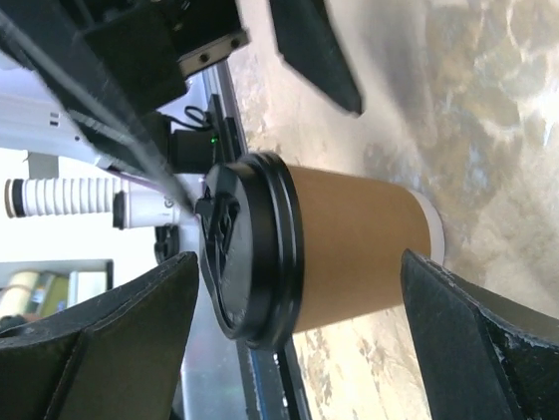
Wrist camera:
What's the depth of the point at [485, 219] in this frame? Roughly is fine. Around 17 cm.
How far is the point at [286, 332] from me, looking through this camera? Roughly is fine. About 16 cm from the camera.
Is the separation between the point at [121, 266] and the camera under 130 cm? nope
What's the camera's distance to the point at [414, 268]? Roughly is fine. That's 13 cm.
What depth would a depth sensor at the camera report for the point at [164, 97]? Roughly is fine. Around 21 cm.
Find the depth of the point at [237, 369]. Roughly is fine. Its depth is about 49 cm.
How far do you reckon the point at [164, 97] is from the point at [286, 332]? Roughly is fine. Close to 14 cm.
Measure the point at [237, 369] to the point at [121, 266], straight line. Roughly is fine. Around 236 cm, point to point.
